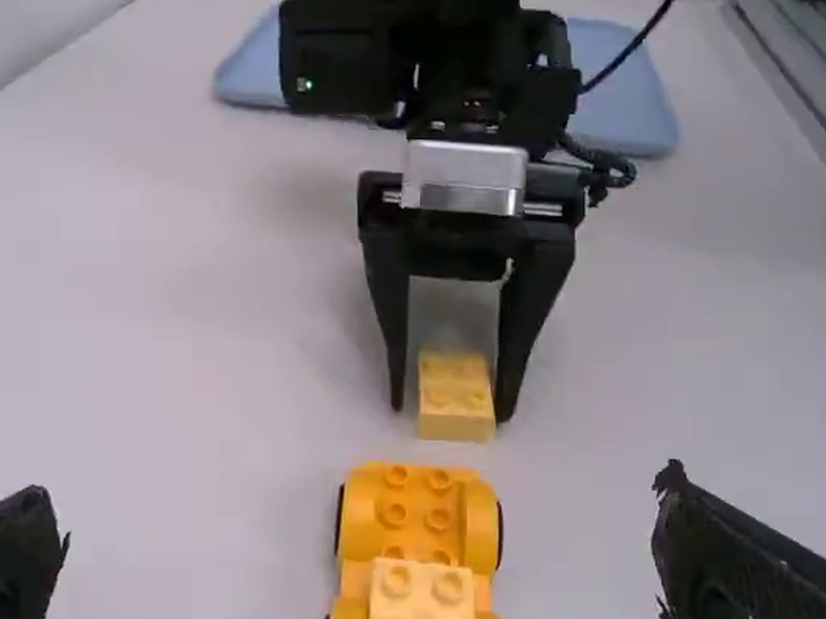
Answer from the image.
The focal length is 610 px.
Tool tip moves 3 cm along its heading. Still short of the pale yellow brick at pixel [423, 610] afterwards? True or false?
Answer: true
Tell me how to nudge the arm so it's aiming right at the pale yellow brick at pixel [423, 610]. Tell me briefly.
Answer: Just 2.0 cm right and 9.4 cm down.
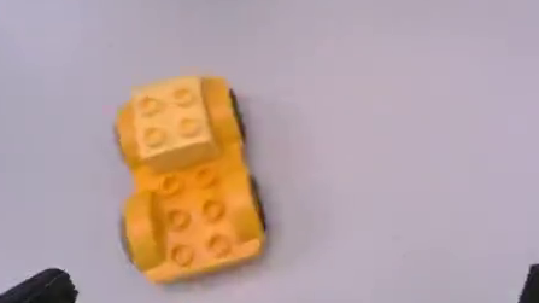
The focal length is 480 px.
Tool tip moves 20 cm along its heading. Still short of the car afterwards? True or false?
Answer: false
